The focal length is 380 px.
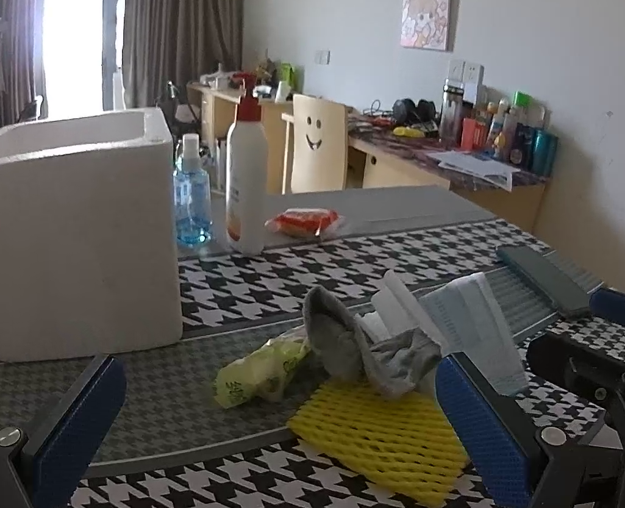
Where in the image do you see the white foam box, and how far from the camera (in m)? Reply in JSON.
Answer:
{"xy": [63, 237], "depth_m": 0.199}

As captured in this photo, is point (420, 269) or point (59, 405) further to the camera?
point (420, 269)

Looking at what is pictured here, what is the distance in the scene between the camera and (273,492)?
184 mm

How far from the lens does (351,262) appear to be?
1.420ft

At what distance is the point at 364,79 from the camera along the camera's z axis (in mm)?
1889

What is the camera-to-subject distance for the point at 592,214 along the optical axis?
97.6 centimetres

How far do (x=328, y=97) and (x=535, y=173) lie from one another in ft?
4.892

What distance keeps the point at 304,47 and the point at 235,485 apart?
267.2 cm

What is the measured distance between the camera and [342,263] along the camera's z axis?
16.82 inches

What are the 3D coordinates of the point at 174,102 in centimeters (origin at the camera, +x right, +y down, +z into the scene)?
(-118.2, -131.5, 291.2)

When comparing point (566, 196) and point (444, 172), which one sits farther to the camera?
point (566, 196)

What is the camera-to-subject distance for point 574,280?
17.56 inches

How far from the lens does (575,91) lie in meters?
0.929

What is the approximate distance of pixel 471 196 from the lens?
2.730 ft

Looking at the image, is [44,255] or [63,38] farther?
[63,38]

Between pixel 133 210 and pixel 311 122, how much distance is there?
1.157 metres

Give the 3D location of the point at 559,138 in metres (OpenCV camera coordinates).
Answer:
(0.851, -0.382, 1.036)

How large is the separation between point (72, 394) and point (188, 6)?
12.888 ft
